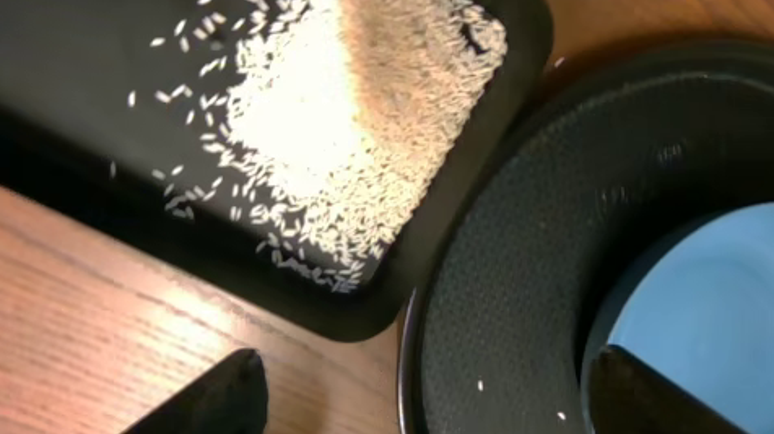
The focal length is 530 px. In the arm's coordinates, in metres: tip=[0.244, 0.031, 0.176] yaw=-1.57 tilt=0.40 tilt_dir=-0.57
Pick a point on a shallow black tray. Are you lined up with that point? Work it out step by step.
Shallow black tray: pixel (23, 64)
Spot straight below the gripper: (348, 208)
Gap right in the image ≈ -0.145 m
Gap up in the image ≈ 0.070 m
Image right, in the arm's axes = (cos(yaw), sin(yaw)) = (cos(-1.57), sin(-1.57)) = (0.001, -1.000)
Image up, in the arm's axes = (-sin(yaw), cos(yaw)) = (1.000, 0.001)
Move = gap right × image right + gap up × image up = -0.145 × (0.001, -1.000) + 0.070 × (1.000, 0.001) = (0.070, 0.145) m
New position = tip + move = (0.244, 0.031) + (0.070, 0.145) = (0.314, 0.176) m
Distance to move = √(0.070² + 0.145²) = 0.161 m
Lined up (within 0.02 m)? 0.161 ≥ 0.02, so no
